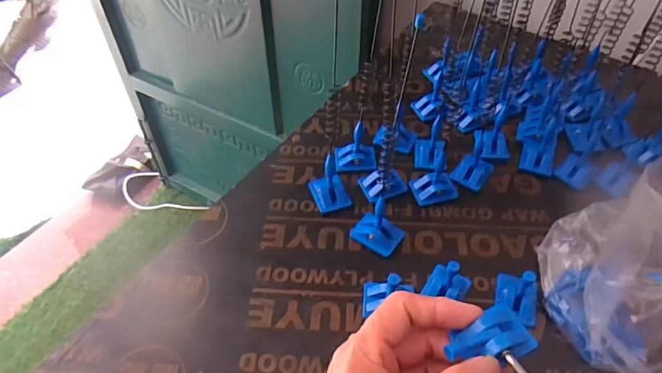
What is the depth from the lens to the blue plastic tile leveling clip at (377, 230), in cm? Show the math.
Edge pixels: (383, 198), (350, 237)
Actual size parallel to the image plane ≈ 4.8 cm
Size in the image = sqrt((383 - 350)^2 + (237 - 198)^2) = 51 px
Focal length ≈ 470 px
Distance = focal length * actual size / size in the image = 470 * 4.8 / 51 = 44.2 cm
